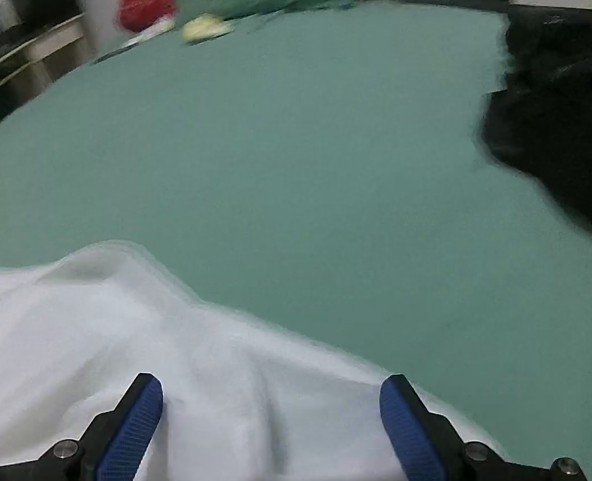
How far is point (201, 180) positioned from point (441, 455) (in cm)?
22.6

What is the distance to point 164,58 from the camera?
1.990 ft

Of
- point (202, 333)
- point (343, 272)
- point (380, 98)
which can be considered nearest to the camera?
point (202, 333)

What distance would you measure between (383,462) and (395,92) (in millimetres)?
307

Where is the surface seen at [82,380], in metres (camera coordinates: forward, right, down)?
(0.130, -0.100, 0.063)

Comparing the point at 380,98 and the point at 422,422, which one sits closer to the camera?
the point at 422,422

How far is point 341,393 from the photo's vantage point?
0.121 m

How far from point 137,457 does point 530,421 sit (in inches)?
5.62

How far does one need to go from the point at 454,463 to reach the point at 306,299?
10.3 cm

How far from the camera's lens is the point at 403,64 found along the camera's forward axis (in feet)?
1.192

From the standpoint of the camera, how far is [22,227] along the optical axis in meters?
0.264

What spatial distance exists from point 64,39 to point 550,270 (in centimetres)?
206.6

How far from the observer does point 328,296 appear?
0.519 ft

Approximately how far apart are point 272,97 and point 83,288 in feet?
0.837

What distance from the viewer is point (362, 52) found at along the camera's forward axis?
1.352ft

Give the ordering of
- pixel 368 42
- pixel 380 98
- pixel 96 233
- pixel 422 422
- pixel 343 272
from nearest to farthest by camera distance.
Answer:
pixel 422 422 < pixel 343 272 < pixel 96 233 < pixel 380 98 < pixel 368 42

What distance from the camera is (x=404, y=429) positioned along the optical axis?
0.290 ft

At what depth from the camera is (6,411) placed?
114 mm

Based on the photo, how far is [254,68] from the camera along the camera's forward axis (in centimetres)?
41.9

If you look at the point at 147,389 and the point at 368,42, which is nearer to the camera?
the point at 147,389

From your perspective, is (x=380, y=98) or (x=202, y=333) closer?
(x=202, y=333)

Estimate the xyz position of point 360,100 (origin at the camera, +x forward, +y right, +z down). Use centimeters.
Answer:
(29.8, 6.0, -13.0)

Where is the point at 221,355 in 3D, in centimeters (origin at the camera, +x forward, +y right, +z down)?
(13.4, -3.0, 4.7)
